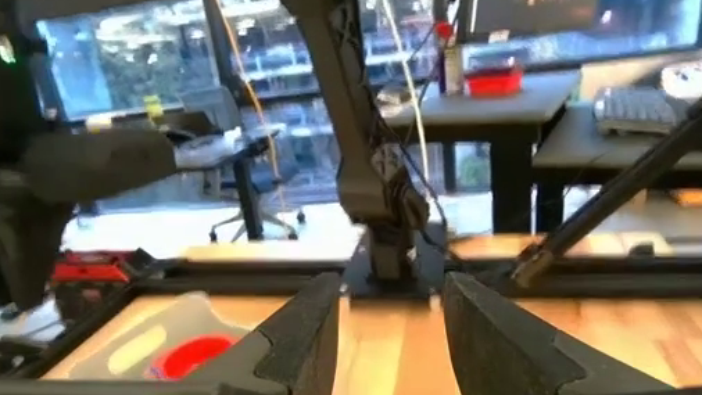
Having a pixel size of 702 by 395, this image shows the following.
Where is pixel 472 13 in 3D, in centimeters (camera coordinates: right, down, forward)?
(19.1, -29.1, 71.6)

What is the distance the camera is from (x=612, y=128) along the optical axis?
875mm

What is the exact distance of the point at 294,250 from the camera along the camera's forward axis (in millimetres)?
677

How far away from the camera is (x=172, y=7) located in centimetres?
328.3

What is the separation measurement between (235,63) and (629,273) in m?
3.264

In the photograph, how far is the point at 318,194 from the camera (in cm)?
340.2

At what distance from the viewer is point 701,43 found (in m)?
2.791

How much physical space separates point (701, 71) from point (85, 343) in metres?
3.178

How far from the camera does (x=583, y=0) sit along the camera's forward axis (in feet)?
3.317

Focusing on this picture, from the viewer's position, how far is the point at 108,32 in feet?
11.171

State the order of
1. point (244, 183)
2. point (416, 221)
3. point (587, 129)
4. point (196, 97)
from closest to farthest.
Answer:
point (416, 221)
point (587, 129)
point (244, 183)
point (196, 97)

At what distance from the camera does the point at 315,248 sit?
671 mm

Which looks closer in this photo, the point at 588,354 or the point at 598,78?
the point at 588,354

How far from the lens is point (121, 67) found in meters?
3.472

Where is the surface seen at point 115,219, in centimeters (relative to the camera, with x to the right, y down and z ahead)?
(-196.9, 18.7, 372.4)

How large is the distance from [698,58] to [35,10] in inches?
180.84

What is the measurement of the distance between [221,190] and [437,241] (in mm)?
2376

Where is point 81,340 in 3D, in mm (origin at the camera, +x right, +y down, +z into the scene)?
(-323, 171, 526)

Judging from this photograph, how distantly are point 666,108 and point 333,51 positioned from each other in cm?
81.9

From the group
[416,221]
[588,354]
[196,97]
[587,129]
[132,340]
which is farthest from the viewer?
[196,97]

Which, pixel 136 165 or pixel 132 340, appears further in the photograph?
pixel 132 340

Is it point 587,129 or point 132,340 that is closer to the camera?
point 132,340

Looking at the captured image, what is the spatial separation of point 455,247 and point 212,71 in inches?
124.80
